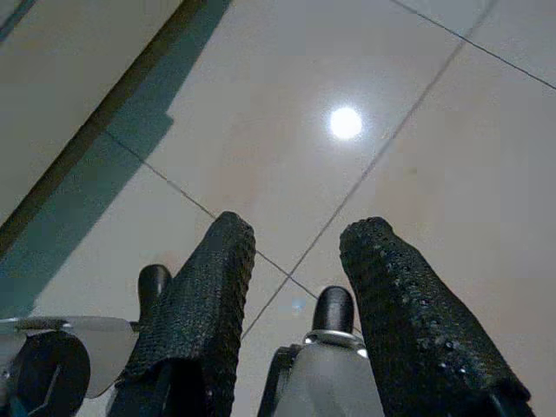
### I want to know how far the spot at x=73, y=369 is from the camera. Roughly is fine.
33 centimeters

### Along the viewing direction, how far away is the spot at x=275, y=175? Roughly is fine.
69 centimeters

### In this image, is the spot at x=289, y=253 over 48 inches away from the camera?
no

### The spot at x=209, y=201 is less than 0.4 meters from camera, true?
no

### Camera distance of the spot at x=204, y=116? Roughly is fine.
73 centimeters

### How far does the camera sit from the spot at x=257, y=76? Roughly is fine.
72 centimeters

